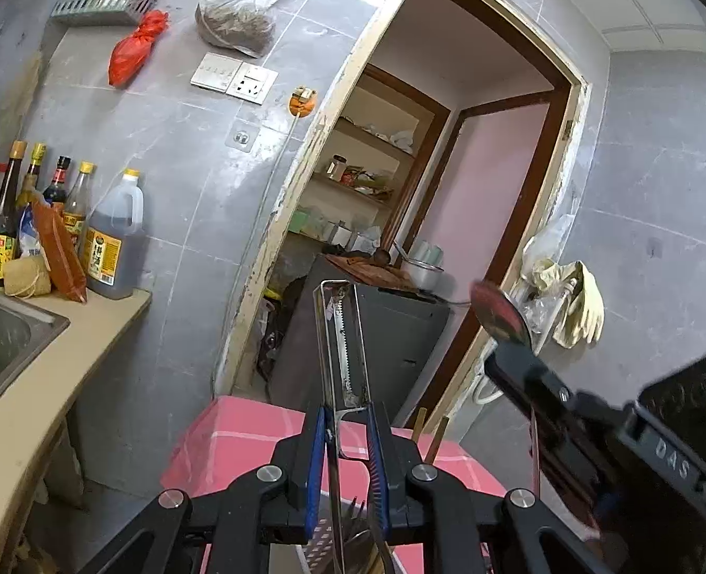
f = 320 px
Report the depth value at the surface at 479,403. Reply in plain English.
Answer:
Somewhere near 89cm.
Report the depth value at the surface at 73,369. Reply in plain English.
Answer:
Somewhere near 29cm.
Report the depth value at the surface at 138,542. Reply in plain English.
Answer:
Somewhere near 4cm.
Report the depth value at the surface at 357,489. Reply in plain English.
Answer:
Somewhere near 34cm.
